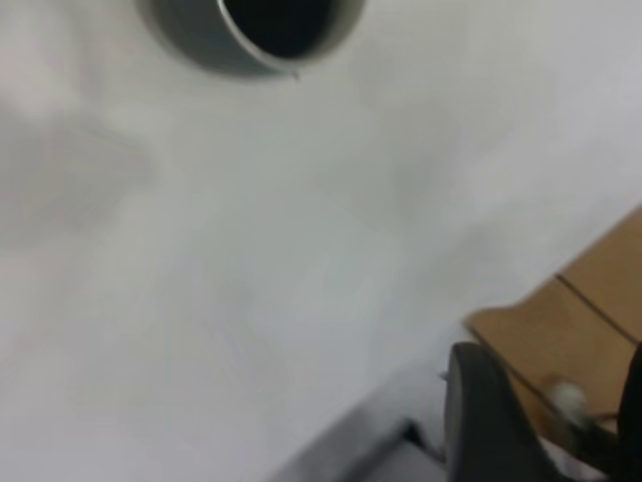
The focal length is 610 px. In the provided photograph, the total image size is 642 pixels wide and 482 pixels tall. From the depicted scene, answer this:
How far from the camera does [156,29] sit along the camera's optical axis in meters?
0.344

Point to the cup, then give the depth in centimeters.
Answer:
(202, 41), 35.9 centimeters

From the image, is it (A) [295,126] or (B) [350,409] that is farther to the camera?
(B) [350,409]

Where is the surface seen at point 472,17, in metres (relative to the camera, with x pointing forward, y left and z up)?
(0.451, -0.106, 0.168)

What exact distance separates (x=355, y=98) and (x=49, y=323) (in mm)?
239

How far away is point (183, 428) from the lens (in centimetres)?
41.9

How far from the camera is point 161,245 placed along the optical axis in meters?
0.378

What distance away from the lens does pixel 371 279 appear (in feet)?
1.530

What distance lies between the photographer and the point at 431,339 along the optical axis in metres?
0.513

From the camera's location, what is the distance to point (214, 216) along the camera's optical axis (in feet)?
1.276

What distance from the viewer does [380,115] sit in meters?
0.433

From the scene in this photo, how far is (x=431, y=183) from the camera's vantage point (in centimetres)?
47.1

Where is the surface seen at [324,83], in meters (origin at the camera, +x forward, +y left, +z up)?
(0.405, 0.002, 0.108)

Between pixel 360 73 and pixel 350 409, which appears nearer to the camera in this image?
pixel 360 73

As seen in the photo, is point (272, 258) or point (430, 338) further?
point (430, 338)

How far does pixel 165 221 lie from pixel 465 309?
0.272 meters

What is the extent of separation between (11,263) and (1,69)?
0.336ft
